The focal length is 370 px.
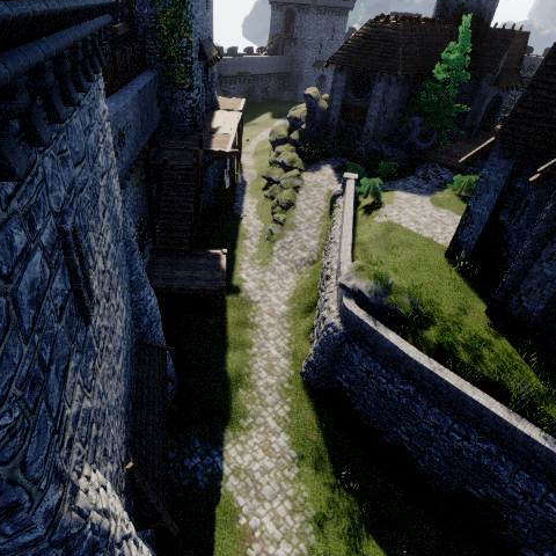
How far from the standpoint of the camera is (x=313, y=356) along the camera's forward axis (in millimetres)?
16828

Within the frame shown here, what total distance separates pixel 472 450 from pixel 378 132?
88.0ft

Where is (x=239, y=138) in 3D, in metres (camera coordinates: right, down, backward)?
(-3.83, -13.35, -35.21)

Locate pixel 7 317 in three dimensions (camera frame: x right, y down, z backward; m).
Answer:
(-2.49, 0.36, -3.21)

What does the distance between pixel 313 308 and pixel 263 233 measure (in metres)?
9.18

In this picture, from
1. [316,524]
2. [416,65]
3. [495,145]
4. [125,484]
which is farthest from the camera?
[416,65]

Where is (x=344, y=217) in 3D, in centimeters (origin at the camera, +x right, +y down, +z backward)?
(378, -356, -2198)

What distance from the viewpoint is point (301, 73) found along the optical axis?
219ft

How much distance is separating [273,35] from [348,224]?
62.3 meters

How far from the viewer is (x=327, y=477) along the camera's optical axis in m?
14.4

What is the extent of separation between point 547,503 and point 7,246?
14.6 meters

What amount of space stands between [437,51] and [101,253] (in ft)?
118

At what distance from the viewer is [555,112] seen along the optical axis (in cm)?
1465

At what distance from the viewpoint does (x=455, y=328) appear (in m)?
14.9

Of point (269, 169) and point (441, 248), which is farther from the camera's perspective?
point (269, 169)

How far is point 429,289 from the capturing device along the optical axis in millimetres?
16888

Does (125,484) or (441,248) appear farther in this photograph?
(441,248)

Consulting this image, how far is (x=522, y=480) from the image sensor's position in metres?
11.7

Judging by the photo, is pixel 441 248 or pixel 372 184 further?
pixel 372 184

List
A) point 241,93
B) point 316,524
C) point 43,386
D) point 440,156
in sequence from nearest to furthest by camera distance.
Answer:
point 43,386, point 316,524, point 440,156, point 241,93

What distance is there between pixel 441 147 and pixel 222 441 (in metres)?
32.4

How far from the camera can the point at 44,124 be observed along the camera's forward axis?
410cm

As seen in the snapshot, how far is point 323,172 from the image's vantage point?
108 feet
